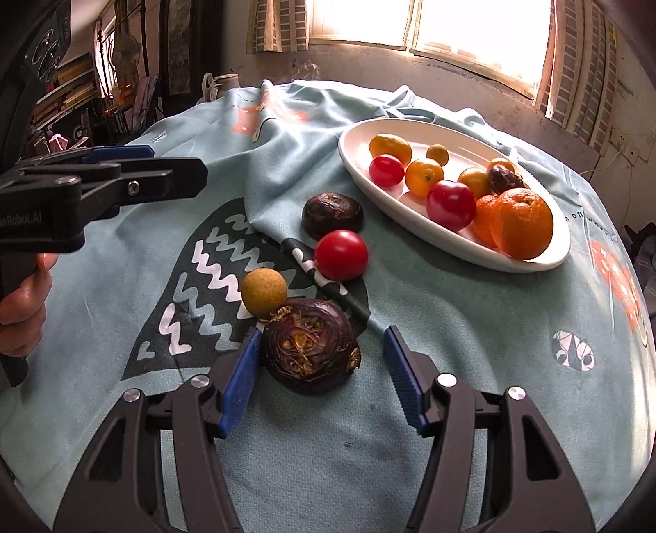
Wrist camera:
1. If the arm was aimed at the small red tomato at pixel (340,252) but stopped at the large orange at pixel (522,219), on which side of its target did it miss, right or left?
Right.
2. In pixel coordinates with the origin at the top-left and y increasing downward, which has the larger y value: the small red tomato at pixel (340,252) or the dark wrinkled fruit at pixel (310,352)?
The dark wrinkled fruit.
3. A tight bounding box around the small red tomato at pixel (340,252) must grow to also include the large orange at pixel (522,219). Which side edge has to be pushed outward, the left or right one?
Right.
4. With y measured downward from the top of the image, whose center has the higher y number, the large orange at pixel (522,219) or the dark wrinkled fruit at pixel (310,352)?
The dark wrinkled fruit.
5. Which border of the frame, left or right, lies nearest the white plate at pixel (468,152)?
Right.
